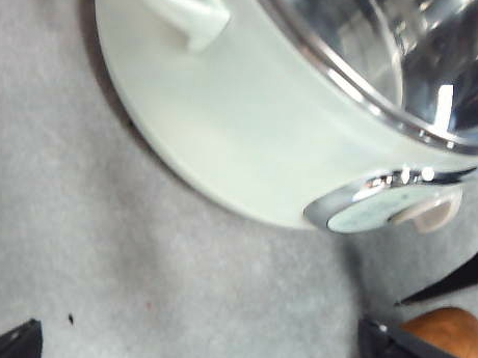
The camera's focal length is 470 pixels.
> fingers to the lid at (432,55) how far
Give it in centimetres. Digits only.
29.8
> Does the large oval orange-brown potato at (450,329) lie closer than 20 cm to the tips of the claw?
No
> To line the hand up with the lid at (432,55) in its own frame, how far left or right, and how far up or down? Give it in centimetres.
right by 16.1, up by 7.5
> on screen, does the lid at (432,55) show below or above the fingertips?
Above
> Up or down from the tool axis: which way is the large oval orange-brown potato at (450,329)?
down
